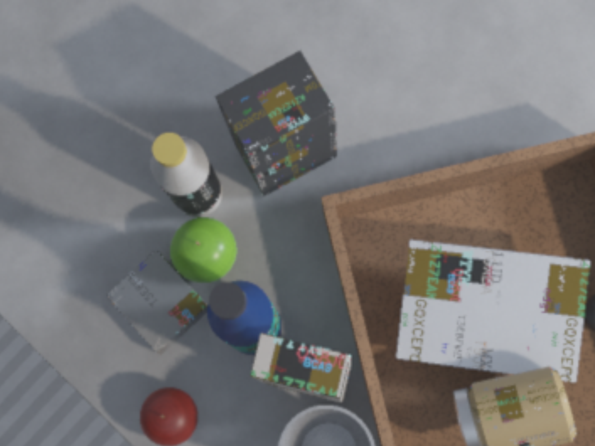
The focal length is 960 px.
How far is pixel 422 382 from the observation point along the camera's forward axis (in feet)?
3.27

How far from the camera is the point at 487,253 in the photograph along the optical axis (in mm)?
950

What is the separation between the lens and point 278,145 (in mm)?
906

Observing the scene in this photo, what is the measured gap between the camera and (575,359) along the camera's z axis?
94.0 cm

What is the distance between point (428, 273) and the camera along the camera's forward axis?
0.96 m

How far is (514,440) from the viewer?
89.0 cm

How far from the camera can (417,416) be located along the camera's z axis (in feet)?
3.25

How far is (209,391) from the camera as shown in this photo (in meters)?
1.01
